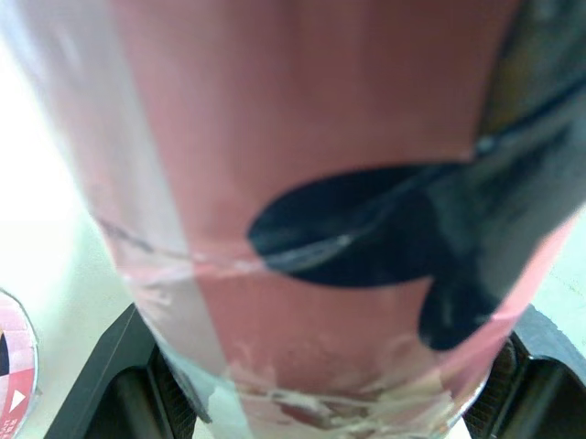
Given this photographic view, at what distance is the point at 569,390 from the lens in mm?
58

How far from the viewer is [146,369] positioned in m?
0.062

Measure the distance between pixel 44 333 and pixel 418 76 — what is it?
0.154m

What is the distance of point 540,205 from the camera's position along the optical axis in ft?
0.210

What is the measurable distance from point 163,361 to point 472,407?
0.196ft

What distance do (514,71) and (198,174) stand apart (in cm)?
4.5

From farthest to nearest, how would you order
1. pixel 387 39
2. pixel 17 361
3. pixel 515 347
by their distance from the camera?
pixel 17 361
pixel 515 347
pixel 387 39

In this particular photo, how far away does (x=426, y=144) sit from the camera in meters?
0.048

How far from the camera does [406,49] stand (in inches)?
1.69

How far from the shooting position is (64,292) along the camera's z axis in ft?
0.444

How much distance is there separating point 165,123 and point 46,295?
0.126 meters

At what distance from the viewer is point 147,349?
6.4 centimetres

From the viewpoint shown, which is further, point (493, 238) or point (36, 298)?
point (36, 298)

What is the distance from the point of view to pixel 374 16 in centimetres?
4.2

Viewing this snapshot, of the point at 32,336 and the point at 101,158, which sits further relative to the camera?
the point at 32,336

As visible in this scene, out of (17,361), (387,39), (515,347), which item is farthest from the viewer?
(17,361)

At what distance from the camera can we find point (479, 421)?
0.069 m

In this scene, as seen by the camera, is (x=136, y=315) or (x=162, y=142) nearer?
(x=162, y=142)

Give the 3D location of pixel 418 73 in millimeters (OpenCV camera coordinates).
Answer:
(15, -18, 44)

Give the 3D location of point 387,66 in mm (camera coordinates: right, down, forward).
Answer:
(11, -18, 43)

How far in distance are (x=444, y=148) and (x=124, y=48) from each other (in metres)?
0.043

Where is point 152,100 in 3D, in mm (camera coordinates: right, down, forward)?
(-18, -15, 46)
